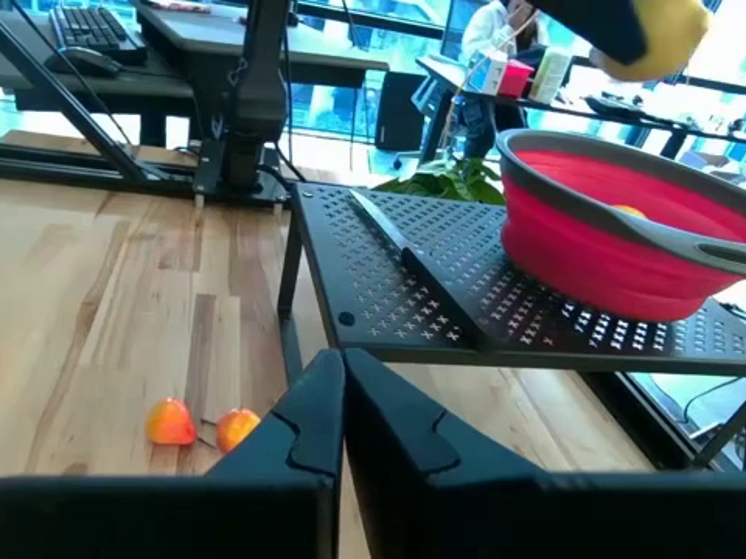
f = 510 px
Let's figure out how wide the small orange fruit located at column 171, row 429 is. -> Just about 3.0 cm.
